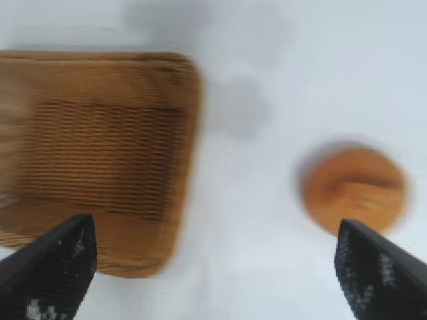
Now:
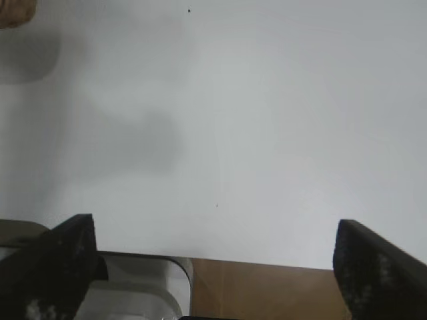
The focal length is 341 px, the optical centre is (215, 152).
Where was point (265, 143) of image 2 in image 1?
out of view
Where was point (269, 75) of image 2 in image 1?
out of view
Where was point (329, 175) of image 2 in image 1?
out of view
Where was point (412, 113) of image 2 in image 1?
out of view
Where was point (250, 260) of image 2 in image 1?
out of view
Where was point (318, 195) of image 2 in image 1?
out of view
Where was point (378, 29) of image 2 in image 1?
out of view
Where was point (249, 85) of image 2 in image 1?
out of view
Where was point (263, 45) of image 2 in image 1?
out of view
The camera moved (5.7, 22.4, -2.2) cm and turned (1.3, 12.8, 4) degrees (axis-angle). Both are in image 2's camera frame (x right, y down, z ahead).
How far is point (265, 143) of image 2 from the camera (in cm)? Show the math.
In image 1: out of view, so can't triangulate
Depth by eye ≈ 35.2 cm
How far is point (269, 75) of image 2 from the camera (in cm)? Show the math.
In image 1: out of view, so can't triangulate
Depth by eye ≈ 35.7 cm
